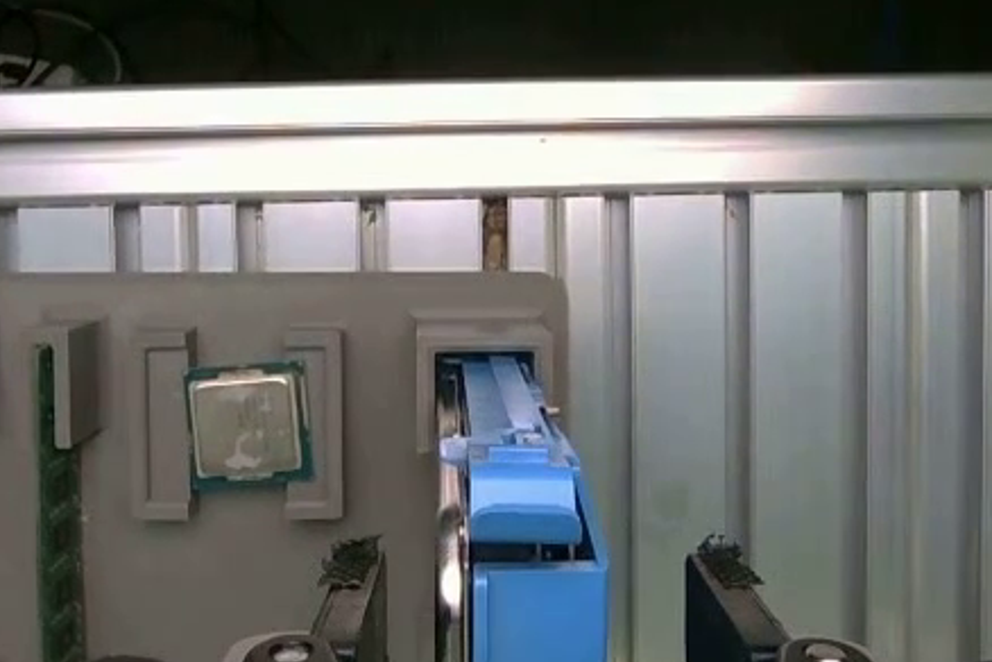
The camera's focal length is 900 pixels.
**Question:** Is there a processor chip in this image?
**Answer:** Yes.

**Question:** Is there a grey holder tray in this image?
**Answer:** Yes.

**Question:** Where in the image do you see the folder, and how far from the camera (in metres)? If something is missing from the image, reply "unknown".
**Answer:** unknown

